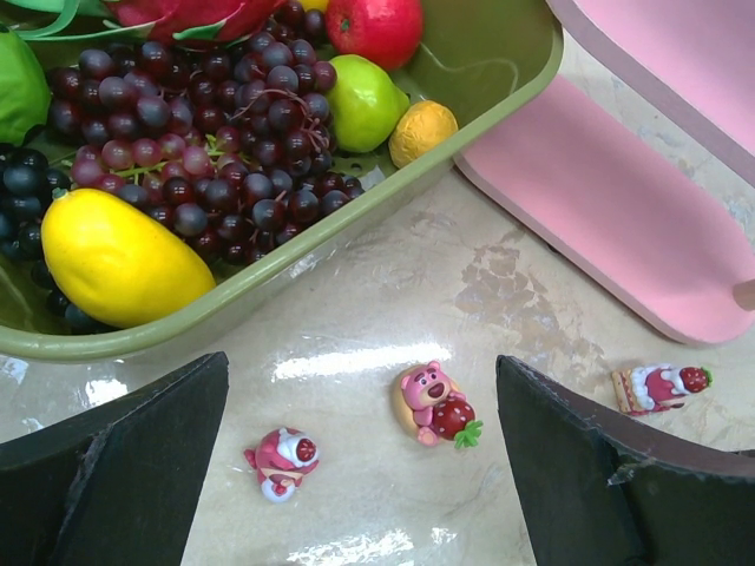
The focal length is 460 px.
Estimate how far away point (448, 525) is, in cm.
35.0
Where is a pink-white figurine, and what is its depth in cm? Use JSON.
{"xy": [283, 460], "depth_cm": 27.9}
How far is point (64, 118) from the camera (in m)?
0.29
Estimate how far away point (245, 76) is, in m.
0.31
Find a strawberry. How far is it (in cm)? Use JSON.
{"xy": [434, 405], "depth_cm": 33.7}
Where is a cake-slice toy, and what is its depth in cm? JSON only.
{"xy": [657, 387], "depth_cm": 39.1}
